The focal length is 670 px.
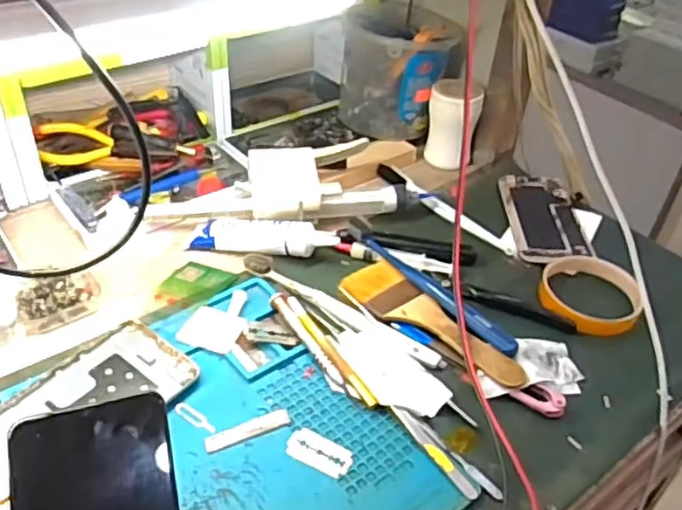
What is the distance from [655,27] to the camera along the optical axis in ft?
4.009

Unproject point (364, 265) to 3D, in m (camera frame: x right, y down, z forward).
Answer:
(0.020, 0.010, 0.583)

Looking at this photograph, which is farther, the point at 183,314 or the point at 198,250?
the point at 198,250

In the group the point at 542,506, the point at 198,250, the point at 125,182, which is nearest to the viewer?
the point at 542,506

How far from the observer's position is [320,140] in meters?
0.748

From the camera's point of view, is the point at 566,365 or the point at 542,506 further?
the point at 566,365

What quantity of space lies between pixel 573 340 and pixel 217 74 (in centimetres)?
42.8

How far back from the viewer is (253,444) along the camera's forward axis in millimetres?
432

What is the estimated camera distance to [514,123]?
0.704 meters

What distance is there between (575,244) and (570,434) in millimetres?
218

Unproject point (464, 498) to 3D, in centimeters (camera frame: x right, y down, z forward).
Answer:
(7.6, 15.0, 41.0)

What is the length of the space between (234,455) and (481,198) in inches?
14.69

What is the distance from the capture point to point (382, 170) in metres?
0.696

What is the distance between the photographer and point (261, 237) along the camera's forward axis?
0.576 m

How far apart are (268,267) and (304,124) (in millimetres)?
265

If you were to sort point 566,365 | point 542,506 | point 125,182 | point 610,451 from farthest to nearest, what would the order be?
point 125,182
point 566,365
point 610,451
point 542,506

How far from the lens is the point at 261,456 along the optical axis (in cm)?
42.3

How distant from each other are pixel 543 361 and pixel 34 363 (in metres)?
0.374

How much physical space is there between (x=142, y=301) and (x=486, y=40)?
1.374 feet

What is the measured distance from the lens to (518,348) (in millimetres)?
489

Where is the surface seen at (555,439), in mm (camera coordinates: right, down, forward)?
(147, 126, 456)

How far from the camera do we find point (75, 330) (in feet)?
1.664

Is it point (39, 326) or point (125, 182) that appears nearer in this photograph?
point (39, 326)
